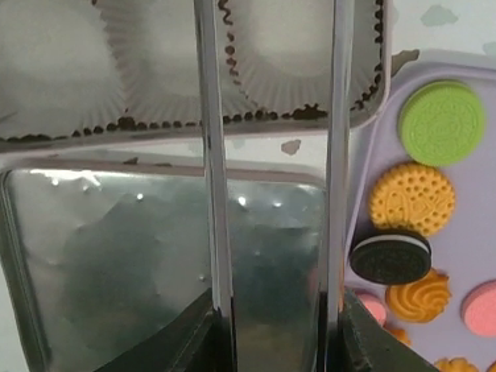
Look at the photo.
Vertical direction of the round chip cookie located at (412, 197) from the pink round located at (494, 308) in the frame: up
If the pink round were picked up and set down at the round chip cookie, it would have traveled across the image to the left.
